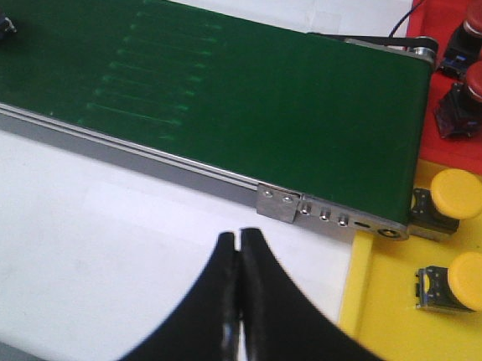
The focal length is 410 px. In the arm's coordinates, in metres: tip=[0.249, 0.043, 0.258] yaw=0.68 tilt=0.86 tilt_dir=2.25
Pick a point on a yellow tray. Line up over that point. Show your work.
Yellow tray: at (379, 315)
Spot straight below the gripper: (246, 339)
Offset right in the picture ≈ 0.106 m
Offset up in the picture ≈ 0.016 m
Picture right, in the arm's axes = (cos(yaw), sin(yaw)) = (cos(0.68), sin(0.68)) = (0.778, 0.629)
Picture up, in the arm's axes = (-sin(yaw), cos(yaw)) = (-0.629, 0.778)
Move = offset right × picture right + offset up × picture up = 0.106 × (0.778, 0.629) + 0.016 × (-0.629, 0.778) = (0.072, 0.079) m
Target = tip + move = (0.249, 0.043) + (0.072, 0.079) = (0.321, 0.122) m
Length of the move = √(0.072² + 0.079²) = 0.107 m
Lined up already (within 0.02 m)? 0.107 ≥ 0.02, so no
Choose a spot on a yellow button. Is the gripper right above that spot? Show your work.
Yellow button: at (476, 277)
Spot straight below the gripper: (246, 339)
Offset right in the picture ≈ 0.149 m
Offset up in the picture ≈ 0.029 m
Picture right, in the arm's axes = (cos(yaw), sin(yaw)) = (cos(0.68), sin(0.68)) = (0.778, 0.629)
Picture up, in the arm's axes = (-sin(yaw), cos(yaw)) = (-0.629, 0.778)
Move = offset right × picture right + offset up × picture up = 0.149 × (0.778, 0.629) + 0.029 × (-0.629, 0.778) = (0.098, 0.116) m
Target = tip + move = (0.249, 0.043) + (0.098, 0.116) = (0.347, 0.159) m
Length of the move = √(0.098² + 0.116²) = 0.152 m
Lined up (within 0.02 m)? 0.152 ≥ 0.02, so no
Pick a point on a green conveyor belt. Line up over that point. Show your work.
Green conveyor belt: at (312, 114)
Spot straight below the gripper: (246, 339)
Offset right in the picture ≈ 0.057 m
Offset up in the picture ≈ 0.160 m
Picture right, in the arm's axes = (cos(yaw), sin(yaw)) = (cos(0.68), sin(0.68)) = (0.778, 0.629)
Picture up, in the arm's axes = (-sin(yaw), cos(yaw)) = (-0.629, 0.778)
Move = offset right × picture right + offset up × picture up = 0.057 × (0.778, 0.629) + 0.160 × (-0.629, 0.778) = (-0.056, 0.160) m
Target = tip + move = (0.249, 0.043) + (-0.056, 0.160) = (0.193, 0.203) m
Length of the move = √((-0.056)² + 0.160²) = 0.170 m
Lined up already (within 0.02 m)? 0.170 ≥ 0.02, so no
